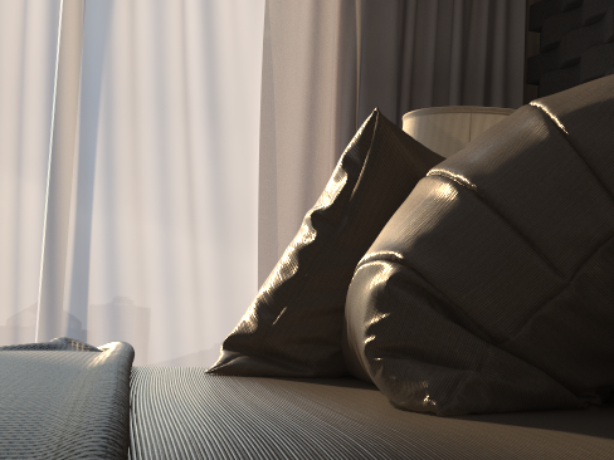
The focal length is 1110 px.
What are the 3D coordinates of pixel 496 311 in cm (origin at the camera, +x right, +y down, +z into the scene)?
(19, 8, 112)

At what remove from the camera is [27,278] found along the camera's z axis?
3687mm

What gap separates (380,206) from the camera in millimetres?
1530

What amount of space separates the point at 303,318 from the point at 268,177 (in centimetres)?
228

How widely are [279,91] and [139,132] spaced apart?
1.60ft

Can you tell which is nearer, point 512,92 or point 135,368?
point 135,368

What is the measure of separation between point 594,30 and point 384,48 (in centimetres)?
81

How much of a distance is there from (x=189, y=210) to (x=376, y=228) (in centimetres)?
230

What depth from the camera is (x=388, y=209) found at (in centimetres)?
153

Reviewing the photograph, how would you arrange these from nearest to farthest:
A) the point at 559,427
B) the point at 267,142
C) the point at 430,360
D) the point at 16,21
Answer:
the point at 559,427, the point at 430,360, the point at 16,21, the point at 267,142

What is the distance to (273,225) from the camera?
386 centimetres

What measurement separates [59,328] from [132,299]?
0.24 metres

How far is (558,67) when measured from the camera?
3.79 metres

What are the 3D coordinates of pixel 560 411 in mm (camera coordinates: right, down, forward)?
(266, 193, 1146)

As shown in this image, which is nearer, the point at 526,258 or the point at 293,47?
the point at 526,258

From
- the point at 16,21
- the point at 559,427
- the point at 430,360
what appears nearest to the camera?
the point at 559,427

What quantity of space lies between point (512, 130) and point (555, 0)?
2.82m

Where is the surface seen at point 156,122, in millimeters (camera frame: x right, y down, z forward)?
(-485, -354, 3797)

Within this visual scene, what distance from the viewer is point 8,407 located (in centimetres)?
80

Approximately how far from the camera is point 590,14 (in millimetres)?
3428

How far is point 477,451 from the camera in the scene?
30.9 inches

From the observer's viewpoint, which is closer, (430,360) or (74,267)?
(430,360)

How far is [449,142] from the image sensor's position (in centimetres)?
270
